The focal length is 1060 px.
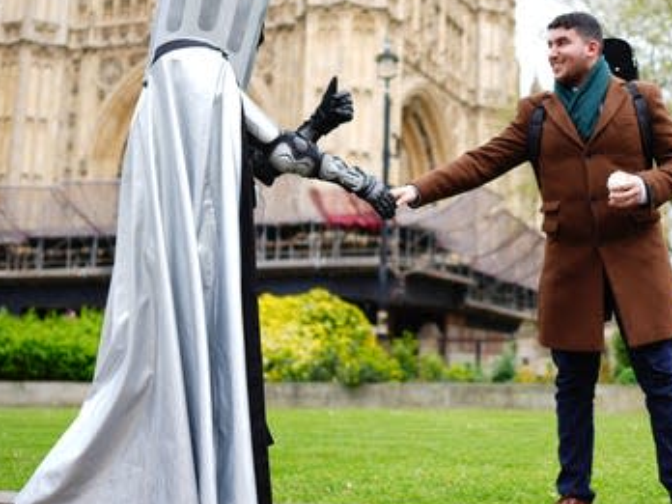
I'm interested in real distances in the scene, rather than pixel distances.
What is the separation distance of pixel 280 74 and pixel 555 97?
2944 cm

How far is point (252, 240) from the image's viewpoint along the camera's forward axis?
153 inches

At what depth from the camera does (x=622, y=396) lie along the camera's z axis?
13.5 meters

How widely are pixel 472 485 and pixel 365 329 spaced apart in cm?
1246

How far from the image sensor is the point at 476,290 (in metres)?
29.4

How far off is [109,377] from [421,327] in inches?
1178

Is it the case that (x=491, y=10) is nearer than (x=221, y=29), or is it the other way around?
(x=221, y=29)

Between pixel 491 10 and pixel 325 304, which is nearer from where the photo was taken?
pixel 325 304

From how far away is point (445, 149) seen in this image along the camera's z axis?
37.6 meters

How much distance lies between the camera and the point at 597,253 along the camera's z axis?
12.6 feet

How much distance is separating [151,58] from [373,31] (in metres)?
27.5

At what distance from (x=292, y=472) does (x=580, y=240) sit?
260 cm

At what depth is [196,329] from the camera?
3497mm

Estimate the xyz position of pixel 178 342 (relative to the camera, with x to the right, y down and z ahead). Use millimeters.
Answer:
(-510, 293, 3491)

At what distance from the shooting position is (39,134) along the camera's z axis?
117ft

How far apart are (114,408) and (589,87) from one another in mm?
2054

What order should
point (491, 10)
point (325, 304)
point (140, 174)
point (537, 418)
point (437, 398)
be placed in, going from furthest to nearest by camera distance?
point (491, 10) → point (325, 304) → point (437, 398) → point (537, 418) → point (140, 174)

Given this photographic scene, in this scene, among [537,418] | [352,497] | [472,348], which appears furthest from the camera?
[472,348]

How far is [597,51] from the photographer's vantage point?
12.8 ft

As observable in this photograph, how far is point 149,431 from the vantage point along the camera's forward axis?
11.3 ft

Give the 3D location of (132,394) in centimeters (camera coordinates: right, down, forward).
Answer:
(-66, 46, 350)

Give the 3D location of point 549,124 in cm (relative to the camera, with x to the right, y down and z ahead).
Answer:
(81, -48, 398)

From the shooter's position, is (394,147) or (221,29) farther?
(394,147)
